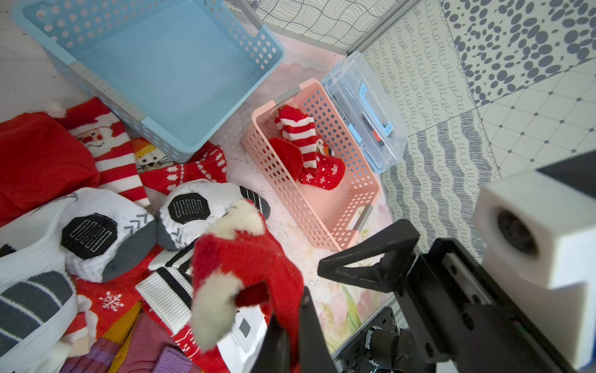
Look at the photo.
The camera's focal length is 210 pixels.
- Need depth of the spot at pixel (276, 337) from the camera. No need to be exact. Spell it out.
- Three inches.
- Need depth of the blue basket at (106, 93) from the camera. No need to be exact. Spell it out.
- Nine inches.
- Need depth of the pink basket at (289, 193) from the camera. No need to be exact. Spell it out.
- Fifteen inches.
